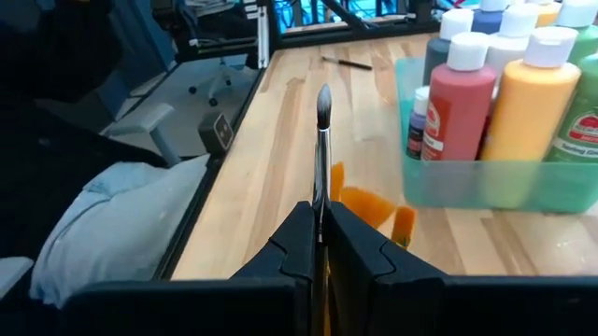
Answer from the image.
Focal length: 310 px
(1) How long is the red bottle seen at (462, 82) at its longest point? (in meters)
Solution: Approx. 0.110m.
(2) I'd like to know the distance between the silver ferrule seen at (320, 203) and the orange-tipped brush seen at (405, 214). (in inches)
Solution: Approx. 1.7in.
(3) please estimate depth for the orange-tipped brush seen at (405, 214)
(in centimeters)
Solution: Approx. 12.2cm.
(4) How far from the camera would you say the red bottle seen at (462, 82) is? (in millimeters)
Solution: Approx. 238mm.
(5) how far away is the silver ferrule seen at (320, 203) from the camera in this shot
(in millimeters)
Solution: Approx. 100mm.
